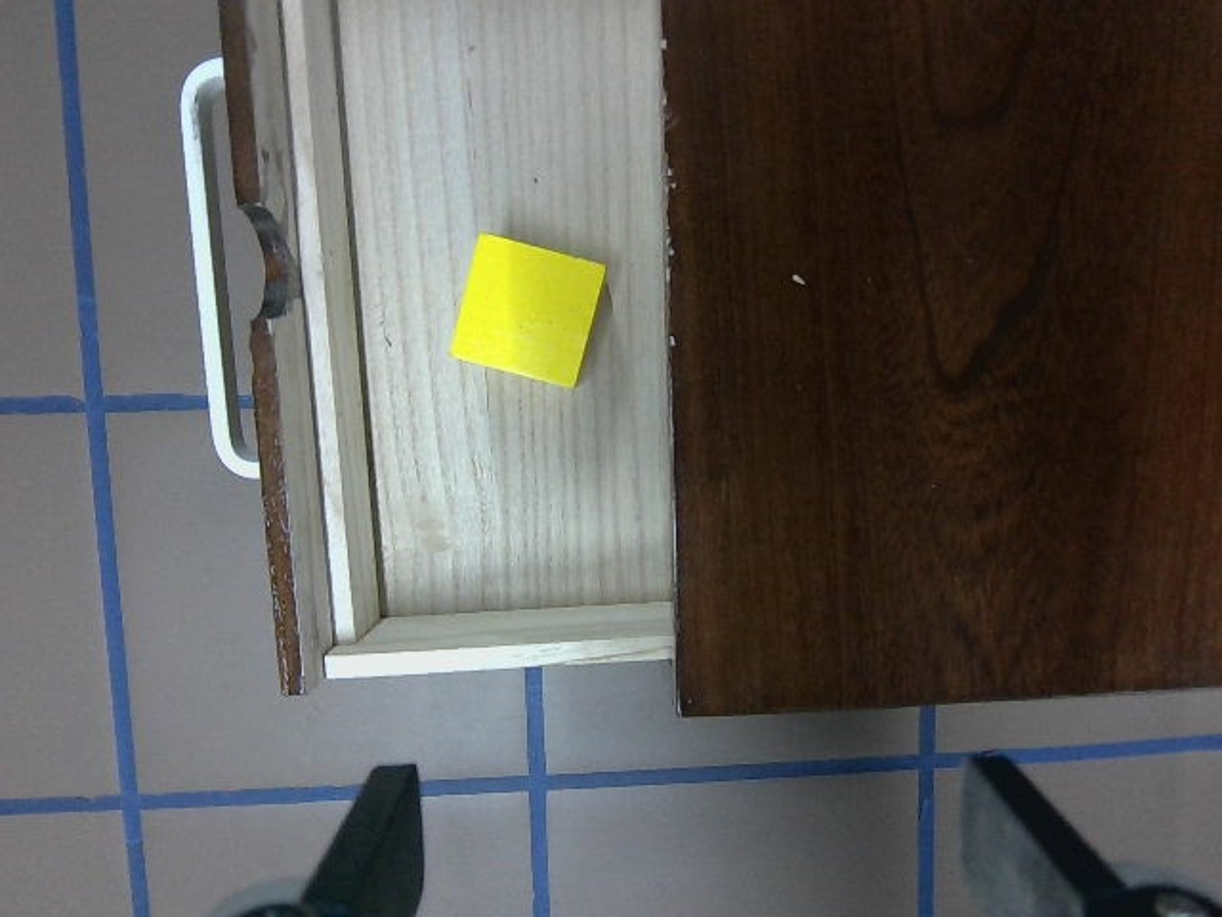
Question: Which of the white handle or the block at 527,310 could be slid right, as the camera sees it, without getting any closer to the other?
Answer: The block.

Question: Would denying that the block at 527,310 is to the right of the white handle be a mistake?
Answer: Yes.

